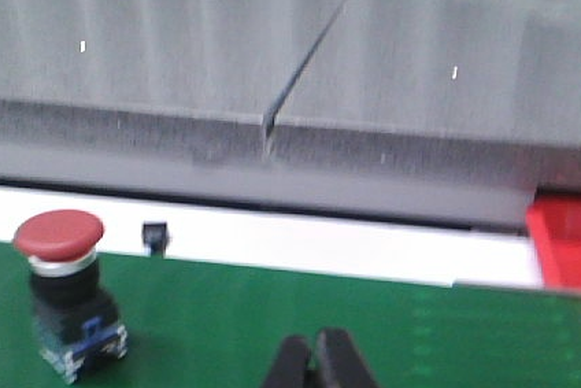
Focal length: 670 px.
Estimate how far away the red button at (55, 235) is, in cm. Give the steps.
Actual size ≈ 3.7 cm
Edges: (14, 235), (102, 235)
Size in the image = 102 − 14 = 88 px
Depth = focal length × actual size / size in the image = 670 × 3.7 / 88 = 28.2 cm
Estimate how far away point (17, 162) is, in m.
0.616
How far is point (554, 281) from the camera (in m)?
0.460
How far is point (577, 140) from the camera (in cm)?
51.7
